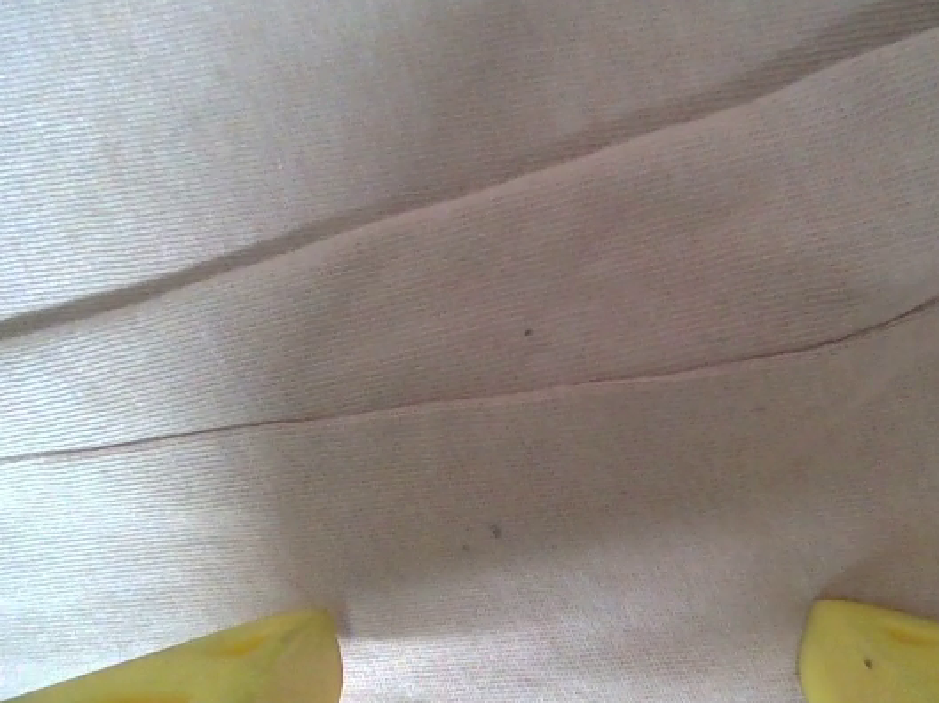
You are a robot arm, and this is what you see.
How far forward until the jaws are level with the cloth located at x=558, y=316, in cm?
around 1.4 cm

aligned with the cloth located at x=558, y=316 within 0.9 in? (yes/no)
no

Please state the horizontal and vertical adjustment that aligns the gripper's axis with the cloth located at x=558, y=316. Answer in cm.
0.2 cm left, 4.1 cm up

